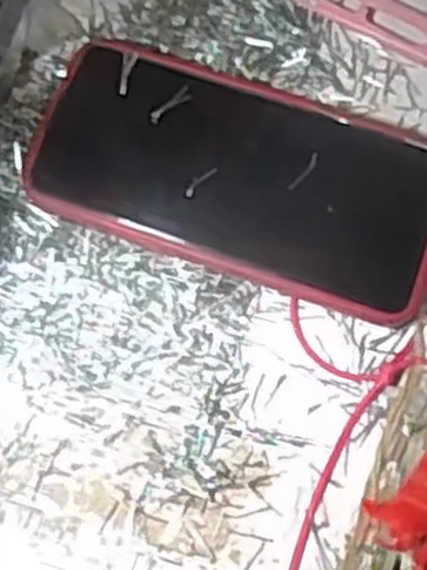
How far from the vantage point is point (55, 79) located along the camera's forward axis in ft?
1.352

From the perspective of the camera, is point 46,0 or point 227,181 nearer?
point 227,181

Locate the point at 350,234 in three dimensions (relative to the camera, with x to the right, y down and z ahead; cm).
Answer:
(5.2, -1.9, 37.2)

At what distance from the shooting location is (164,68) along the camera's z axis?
0.391 meters

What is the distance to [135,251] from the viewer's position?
14.89 inches

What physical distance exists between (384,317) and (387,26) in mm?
133

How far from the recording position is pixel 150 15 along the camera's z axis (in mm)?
420

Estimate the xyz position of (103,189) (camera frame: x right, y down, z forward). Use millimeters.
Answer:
(-43, -38, 378)

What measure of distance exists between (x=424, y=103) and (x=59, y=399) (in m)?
0.194

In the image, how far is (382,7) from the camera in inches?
16.49

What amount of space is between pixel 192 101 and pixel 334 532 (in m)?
0.175

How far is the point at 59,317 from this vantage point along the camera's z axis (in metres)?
0.371

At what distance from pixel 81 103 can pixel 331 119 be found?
0.099m

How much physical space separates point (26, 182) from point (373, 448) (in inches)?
6.62

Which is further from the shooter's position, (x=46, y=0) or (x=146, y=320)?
(x=46, y=0)

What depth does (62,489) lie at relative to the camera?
35.5 cm

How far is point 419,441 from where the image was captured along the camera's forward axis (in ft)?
1.173

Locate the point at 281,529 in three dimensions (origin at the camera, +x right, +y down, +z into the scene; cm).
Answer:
(2.5, 8.9, 35.2)

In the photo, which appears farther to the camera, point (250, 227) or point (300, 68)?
point (300, 68)

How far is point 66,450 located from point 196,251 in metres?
0.090

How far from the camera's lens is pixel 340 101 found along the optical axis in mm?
406
